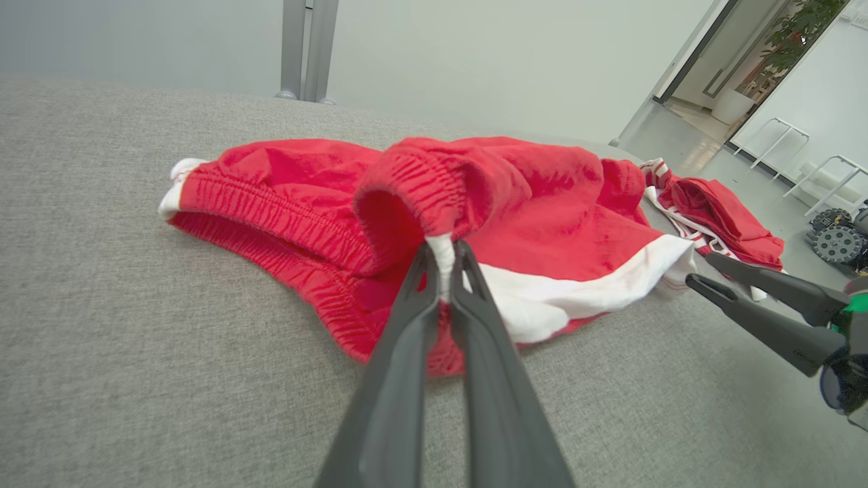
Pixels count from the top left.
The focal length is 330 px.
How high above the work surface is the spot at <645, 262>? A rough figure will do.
44mm
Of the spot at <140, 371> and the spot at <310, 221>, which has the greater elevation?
the spot at <310, 221>
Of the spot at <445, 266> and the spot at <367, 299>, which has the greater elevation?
the spot at <445, 266>
